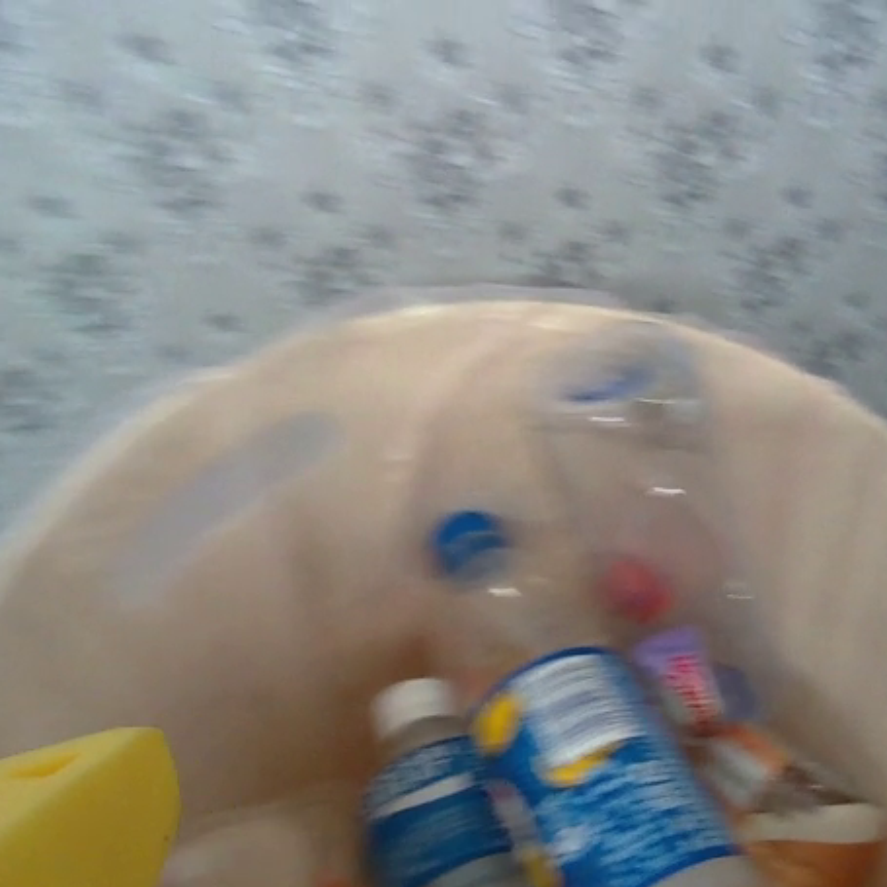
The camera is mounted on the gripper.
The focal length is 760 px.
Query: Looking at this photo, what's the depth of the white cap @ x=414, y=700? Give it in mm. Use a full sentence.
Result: The distance from the camera to the white cap @ x=414, y=700 is 303 millimeters.
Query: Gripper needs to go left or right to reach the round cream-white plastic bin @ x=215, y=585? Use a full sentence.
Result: Relative to the gripper, the round cream-white plastic bin @ x=215, y=585 is on the left.
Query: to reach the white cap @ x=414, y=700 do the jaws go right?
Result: nope
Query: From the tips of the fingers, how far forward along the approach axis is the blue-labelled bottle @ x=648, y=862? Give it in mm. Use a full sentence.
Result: The approach-axis offset between the TCP and the blue-labelled bottle @ x=648, y=862 is 63 millimeters.
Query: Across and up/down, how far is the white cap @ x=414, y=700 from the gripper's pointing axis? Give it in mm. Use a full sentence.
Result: To line the gripper up with the white cap @ x=414, y=700 in its own frame, it should move 51 millimeters left and 141 millimeters down.
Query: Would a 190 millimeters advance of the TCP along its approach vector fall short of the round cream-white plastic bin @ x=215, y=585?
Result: nope
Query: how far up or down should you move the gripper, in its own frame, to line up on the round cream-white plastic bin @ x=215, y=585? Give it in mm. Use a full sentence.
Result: In the end effector's frame, the vertical correction needed to align with the round cream-white plastic bin @ x=215, y=585 is 73 millimeters down.
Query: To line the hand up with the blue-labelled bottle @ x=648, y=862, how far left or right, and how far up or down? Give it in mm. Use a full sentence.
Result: The alignment correction needed for the blue-labelled bottle @ x=648, y=862 in the tool frame is 27 millimeters right and 102 millimeters down.
